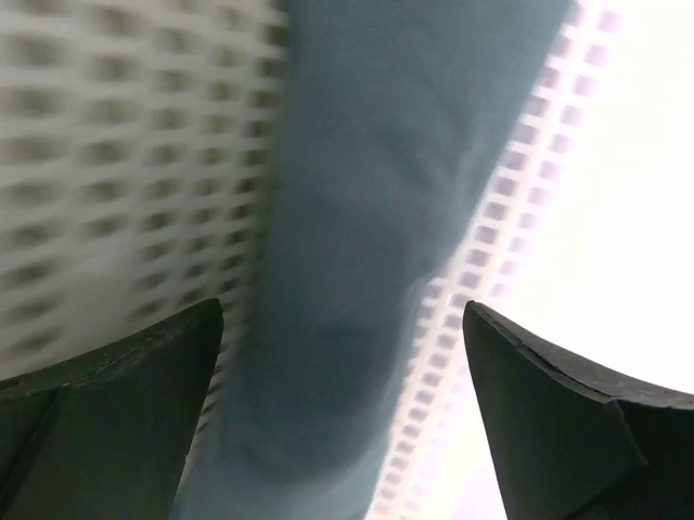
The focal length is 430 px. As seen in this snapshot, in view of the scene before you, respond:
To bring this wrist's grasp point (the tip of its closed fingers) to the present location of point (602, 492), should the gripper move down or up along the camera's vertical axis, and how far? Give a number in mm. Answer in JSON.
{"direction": "down", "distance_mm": 19}

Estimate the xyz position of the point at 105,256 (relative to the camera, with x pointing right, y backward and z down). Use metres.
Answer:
(-0.066, -0.111, 0.000)

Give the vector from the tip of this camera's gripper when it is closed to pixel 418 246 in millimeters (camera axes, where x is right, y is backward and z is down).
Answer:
(27, 0, -22)

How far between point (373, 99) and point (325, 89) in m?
0.015

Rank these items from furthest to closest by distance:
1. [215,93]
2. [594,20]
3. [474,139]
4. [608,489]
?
[594,20], [474,139], [215,93], [608,489]

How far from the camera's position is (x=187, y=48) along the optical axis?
0.353 ft

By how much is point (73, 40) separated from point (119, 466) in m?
0.090

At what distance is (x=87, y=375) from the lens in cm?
8.3

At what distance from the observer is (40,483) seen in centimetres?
6.8

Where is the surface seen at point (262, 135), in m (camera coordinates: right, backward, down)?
(-0.030, -0.138, -0.039)

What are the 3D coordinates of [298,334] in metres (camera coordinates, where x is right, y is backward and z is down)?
(-0.020, -0.153, 0.028)

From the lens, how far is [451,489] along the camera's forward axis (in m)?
0.251

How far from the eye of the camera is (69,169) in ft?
0.316

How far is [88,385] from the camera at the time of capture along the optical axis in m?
0.078

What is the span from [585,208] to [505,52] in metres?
0.091

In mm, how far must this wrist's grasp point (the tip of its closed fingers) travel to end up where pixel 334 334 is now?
10

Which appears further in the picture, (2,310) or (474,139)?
(474,139)

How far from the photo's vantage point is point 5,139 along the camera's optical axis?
8.6 cm

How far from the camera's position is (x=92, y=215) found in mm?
105

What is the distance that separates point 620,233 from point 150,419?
0.197 metres

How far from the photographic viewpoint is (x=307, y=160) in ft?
0.442

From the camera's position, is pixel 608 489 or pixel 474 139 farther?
pixel 474 139

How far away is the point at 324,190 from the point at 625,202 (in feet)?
0.454

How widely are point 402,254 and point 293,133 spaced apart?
0.054 metres

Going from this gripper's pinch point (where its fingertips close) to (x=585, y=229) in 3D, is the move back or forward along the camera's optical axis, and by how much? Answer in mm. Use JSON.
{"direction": "forward", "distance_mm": 44}

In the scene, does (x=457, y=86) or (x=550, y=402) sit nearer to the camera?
(x=550, y=402)

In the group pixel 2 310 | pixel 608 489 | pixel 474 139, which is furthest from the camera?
pixel 474 139
